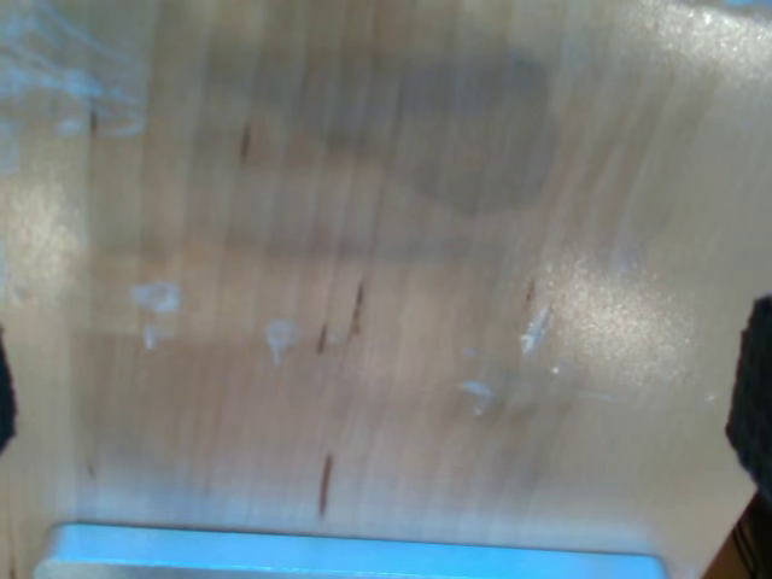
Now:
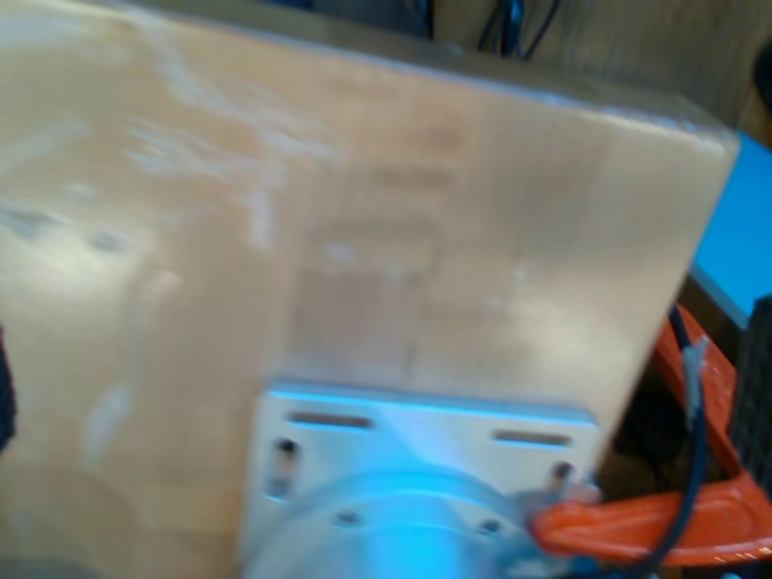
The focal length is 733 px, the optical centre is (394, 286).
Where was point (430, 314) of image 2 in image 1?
[385, 412]
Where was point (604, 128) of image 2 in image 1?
[726, 65]
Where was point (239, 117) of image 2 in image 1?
out of view
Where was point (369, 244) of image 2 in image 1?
[262, 294]
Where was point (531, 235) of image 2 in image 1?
[571, 276]
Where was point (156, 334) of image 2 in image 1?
out of view
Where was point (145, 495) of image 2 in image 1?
out of view
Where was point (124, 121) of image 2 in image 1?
out of view
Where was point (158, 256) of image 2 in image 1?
out of view
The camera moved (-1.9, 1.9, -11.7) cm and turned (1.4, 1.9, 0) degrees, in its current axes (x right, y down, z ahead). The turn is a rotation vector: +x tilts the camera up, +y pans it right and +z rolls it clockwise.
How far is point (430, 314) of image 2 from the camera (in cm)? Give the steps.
Same point in image 1: (385, 412)
Lens distortion: small
With the camera's turn undone = (385, 412) rotated by (-1.4, -1.9, 0) degrees = (361, 431)
Parallax in y = 431 - 314 = 117 px
Pixels from centre = 431 - 286 = 145 px
Depth = (focal length * move down - pixels from centre * move ahead) / parallax = (733 * 1.9 - 145 * (-11.7)) / 117 = (1392.7 - (-1696.5)) / 117 = 3089.2 / 117 = 26.4 cm
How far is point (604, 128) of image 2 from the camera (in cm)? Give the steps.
Same point in image 1: (726, 65)
Lens distortion: small
With the camera's turn undone = (726, 65) rotated by (-1.4, -1.9, 0) degrees = (695, 87)
Parallax in x = 695 - 604 = 91 px
Pixels from centre = 695 - 394 = 301 px
Depth = (focal length * move right - pixels from centre * move ahead) / parallax = (733 * (-1.9) - 301 * (-11.7)) / 91 = (-1392.7 - (-3521.7)) / 91 = 2129 / 91 = 23.4 cm
